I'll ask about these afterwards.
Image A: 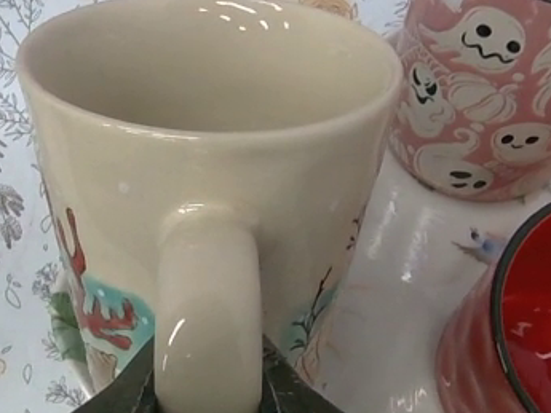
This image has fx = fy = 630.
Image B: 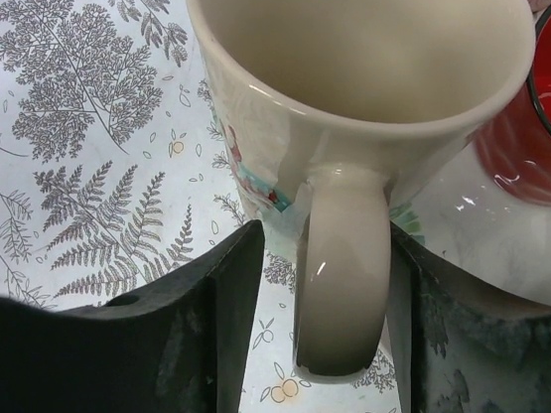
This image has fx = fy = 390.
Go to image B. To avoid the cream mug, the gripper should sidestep left.
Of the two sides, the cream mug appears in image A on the left.
